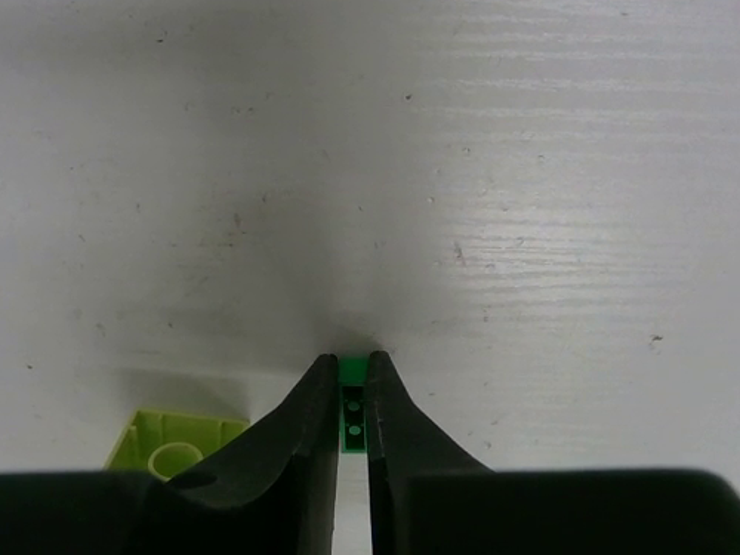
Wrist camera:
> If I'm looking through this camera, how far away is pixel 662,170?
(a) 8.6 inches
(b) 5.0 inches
b
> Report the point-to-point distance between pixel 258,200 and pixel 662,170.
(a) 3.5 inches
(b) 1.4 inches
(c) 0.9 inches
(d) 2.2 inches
a
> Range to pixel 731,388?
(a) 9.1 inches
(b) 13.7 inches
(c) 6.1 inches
c
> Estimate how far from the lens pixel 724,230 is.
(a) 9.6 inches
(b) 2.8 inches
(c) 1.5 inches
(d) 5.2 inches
d
